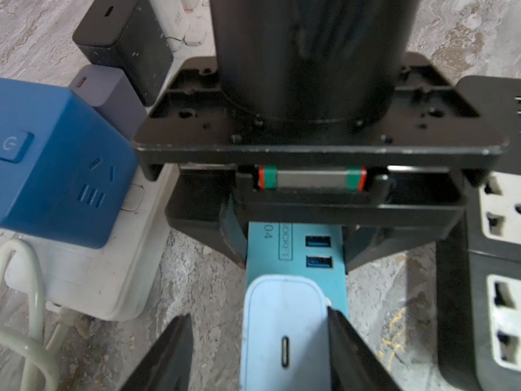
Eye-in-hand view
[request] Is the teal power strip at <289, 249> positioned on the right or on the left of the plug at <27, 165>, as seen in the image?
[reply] Right
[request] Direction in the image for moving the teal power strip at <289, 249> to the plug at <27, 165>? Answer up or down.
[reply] Up
